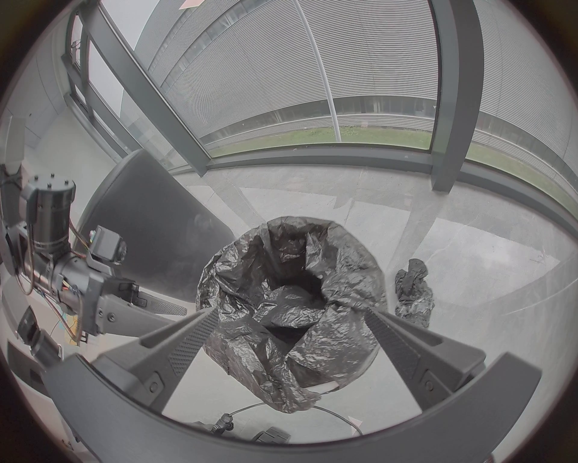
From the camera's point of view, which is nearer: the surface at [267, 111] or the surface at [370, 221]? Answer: the surface at [370, 221]
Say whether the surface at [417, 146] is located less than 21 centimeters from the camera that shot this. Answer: no
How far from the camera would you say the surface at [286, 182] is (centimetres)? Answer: 67.8 centimeters
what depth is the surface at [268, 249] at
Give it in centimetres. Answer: 24.1 centimeters
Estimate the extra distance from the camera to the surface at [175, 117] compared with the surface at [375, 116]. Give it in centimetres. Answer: 34.7 centimeters
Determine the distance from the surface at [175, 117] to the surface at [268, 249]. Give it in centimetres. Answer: 127.6 centimeters
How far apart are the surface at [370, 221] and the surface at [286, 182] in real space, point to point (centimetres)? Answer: 39.7 centimeters
